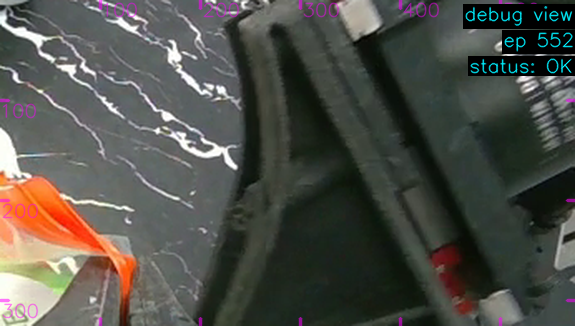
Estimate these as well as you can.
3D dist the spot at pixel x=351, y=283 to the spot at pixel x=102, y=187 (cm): 26
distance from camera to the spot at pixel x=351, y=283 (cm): 17
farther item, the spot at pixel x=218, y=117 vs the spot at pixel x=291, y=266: spot at pixel x=218, y=117
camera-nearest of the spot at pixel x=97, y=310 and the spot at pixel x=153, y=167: spot at pixel x=97, y=310
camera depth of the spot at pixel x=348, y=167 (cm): 16
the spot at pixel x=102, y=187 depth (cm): 40
